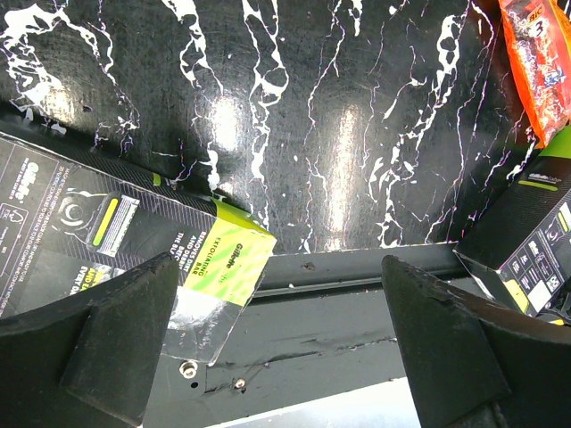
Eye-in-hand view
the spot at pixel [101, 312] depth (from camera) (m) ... 0.09
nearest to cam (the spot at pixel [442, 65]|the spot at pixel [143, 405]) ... spot at pixel [143, 405]
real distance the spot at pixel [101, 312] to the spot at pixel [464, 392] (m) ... 0.09
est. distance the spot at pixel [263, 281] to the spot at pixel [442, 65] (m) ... 0.24
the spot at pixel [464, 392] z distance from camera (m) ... 0.08
